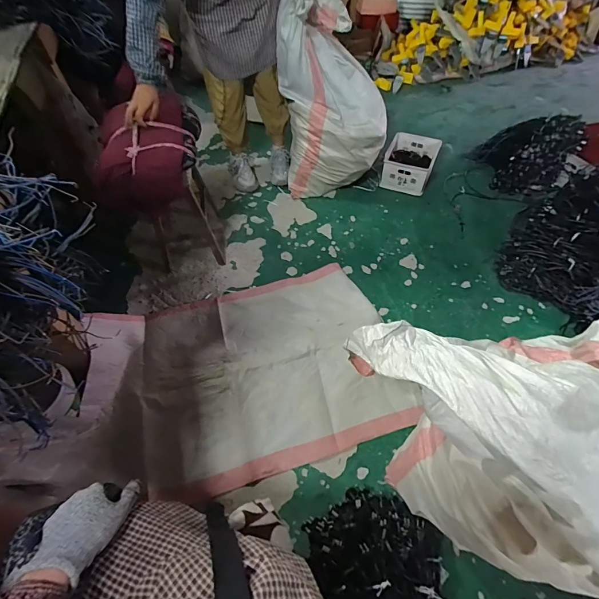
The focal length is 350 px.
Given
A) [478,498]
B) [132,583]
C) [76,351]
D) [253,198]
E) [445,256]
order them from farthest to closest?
1. [253,198]
2. [445,256]
3. [76,351]
4. [478,498]
5. [132,583]

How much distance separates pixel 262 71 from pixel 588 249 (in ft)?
4.403

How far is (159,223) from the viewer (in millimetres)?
1254

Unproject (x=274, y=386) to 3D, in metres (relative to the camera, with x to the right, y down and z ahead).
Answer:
(-0.085, 0.291, 1.163)

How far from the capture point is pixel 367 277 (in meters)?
1.419

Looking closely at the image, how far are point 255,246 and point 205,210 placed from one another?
0.820 ft

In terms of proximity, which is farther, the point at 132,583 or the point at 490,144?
the point at 490,144

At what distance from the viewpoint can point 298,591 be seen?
37.5 cm

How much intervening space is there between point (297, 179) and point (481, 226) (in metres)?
0.844

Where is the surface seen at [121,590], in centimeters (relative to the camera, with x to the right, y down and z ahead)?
(-19.8, 32.5, 38.7)

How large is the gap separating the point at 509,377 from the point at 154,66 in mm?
1198

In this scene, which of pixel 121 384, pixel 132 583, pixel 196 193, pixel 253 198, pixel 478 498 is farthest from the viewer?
pixel 253 198

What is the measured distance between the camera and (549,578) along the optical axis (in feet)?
2.032

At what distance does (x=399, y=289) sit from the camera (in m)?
1.377

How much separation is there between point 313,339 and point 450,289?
585 mm

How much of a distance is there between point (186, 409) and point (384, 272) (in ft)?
2.996

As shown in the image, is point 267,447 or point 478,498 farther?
point 267,447

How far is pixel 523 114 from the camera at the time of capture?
80.15 inches

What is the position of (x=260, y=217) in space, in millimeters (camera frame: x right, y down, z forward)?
(-180, -378, 1591)

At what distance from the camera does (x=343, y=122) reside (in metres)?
1.384

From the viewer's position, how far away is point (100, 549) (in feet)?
1.335

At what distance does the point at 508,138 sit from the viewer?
170.8 centimetres

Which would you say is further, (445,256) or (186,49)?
(186,49)
